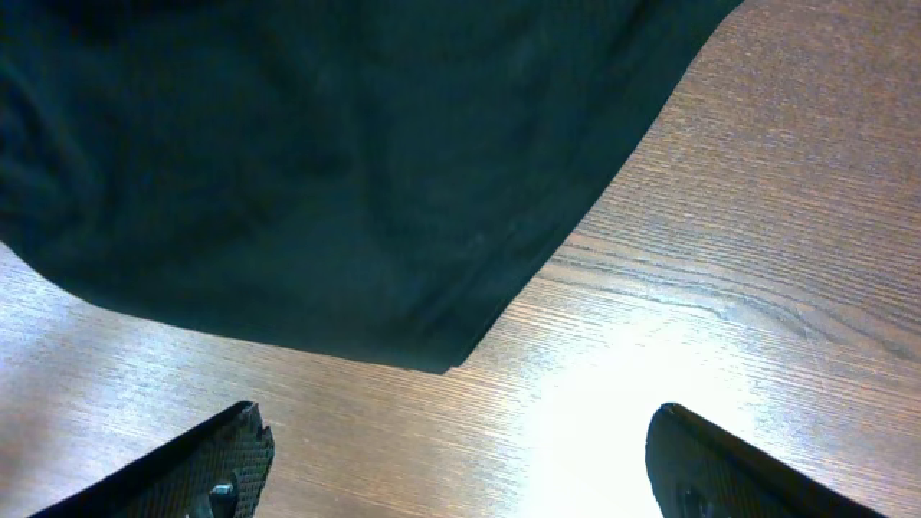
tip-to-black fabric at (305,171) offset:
0.077 meters to the left / 0.013 meters up / 0.160 meters forward
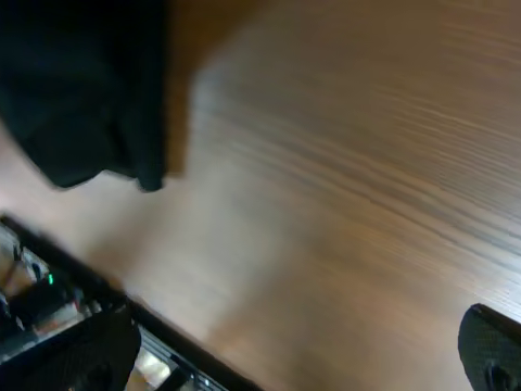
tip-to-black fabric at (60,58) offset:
0.140 meters to the left / 0.059 meters up / 0.147 meters forward
